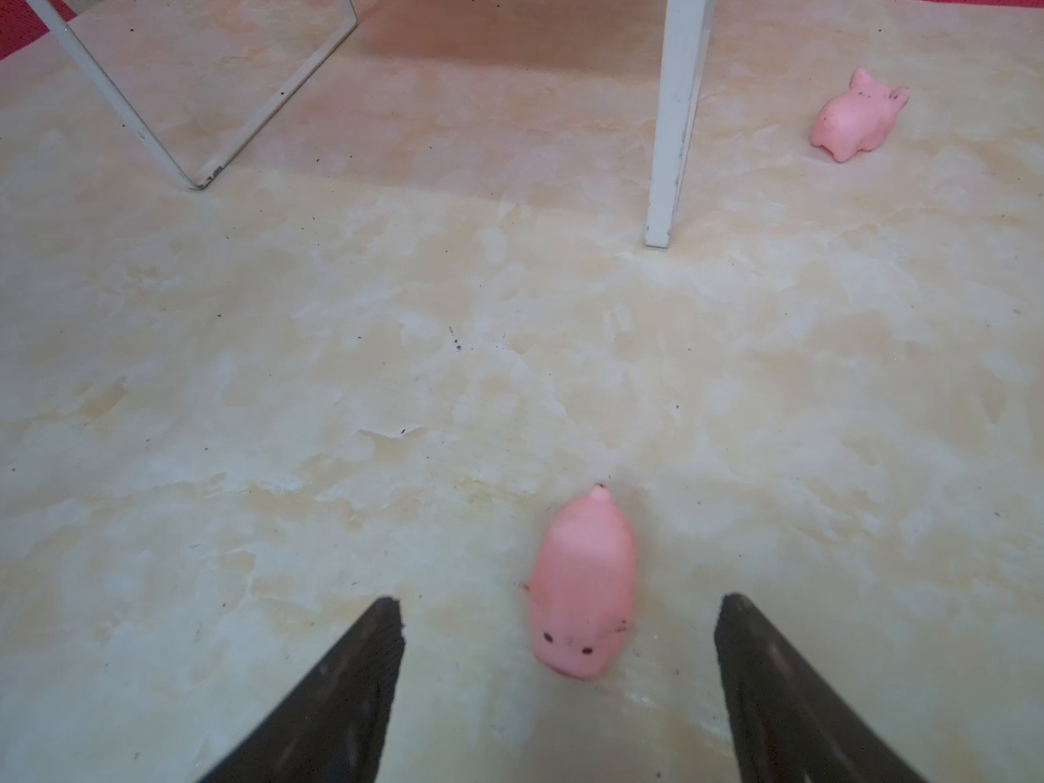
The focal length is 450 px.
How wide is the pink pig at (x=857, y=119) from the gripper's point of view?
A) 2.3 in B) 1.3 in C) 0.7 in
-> B)
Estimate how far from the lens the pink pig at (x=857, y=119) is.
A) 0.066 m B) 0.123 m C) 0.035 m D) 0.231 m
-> D)
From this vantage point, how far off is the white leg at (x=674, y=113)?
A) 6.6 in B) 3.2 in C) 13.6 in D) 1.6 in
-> A)
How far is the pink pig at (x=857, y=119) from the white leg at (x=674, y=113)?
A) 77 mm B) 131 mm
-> B)
